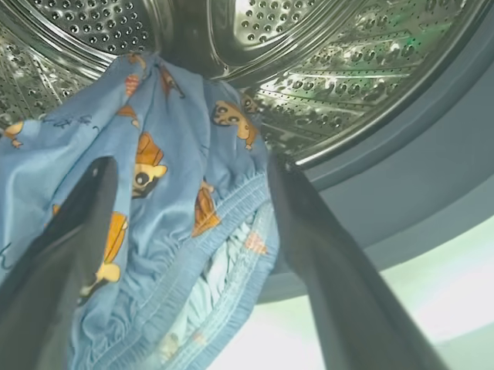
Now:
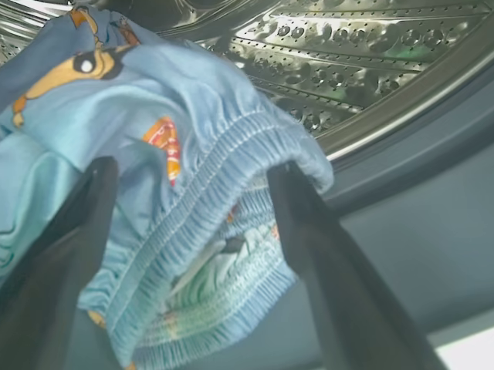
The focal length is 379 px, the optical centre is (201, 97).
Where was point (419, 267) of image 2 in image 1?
[356, 222]
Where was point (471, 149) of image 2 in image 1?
[393, 150]
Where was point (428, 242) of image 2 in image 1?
[363, 207]
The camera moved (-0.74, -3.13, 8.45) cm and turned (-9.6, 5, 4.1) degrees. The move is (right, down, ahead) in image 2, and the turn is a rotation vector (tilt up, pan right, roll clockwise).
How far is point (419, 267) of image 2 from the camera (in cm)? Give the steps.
In image 1: (356, 222)
Lens distortion: small
Without the rotation = (356, 222) rotated by (9.6, -5, -4.1) degrees = (319, 143)
Shift in y = 143 − 267 = -124 px
Pixels from centre = 143 − 97 = 46 px
Depth = (focal length × move down − pixels from centre × move ahead) / shift = (379 × (-3.13) − 46 × 8.45) / (-124) = (-1186.27 − 388.7) / (-124) = -1574.97 / (-124) = 12.7 cm
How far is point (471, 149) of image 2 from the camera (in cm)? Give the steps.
In image 1: (393, 150)
Lens distortion: small
Without the rotation = (393, 150) rotated by (9.6, -5, -4.1) degrees = (353, 73)
Shift in x = 353 − 471 = -118 px
Pixels from centre = 353 − 201 = 152 px
Depth = (focal length × move right − pixels from centre × move ahead) / shift = (379 × (-0.74) − 152 × 8.45) / (-118) = (-280.46 − 1284.4) / (-118) = -1564.86 / (-118) = 13.3 cm
